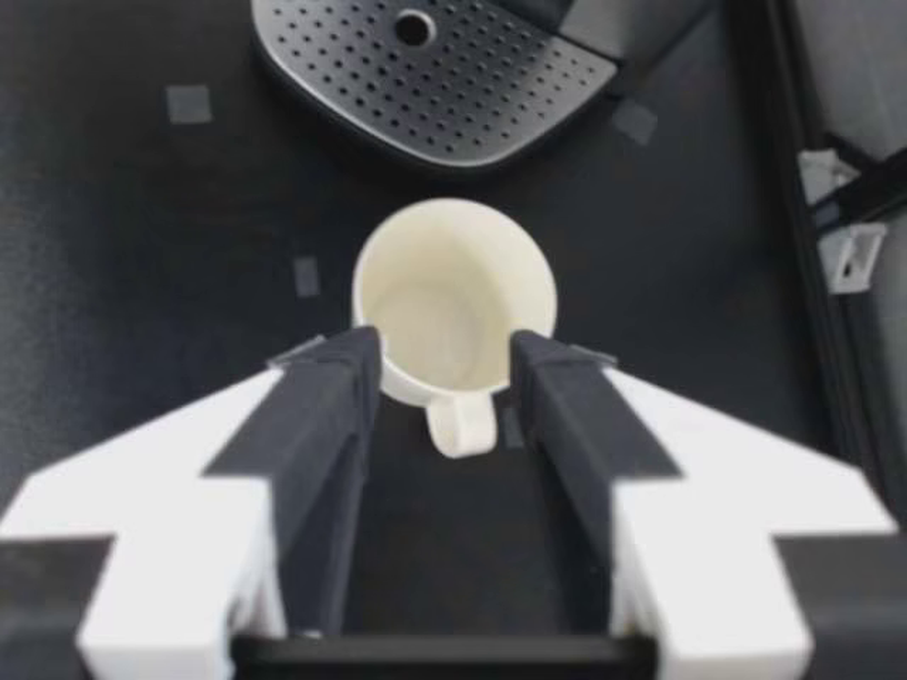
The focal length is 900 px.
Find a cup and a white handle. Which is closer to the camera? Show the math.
Cup: pixel (451, 276), depth ≈ 42.6 cm
White handle: pixel (461, 421), depth ≈ 34.7 cm
Compare the depths: 34.7 < 42.6
Closer to the camera: white handle
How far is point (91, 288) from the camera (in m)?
0.401
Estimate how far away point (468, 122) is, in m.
0.419
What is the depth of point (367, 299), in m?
0.406
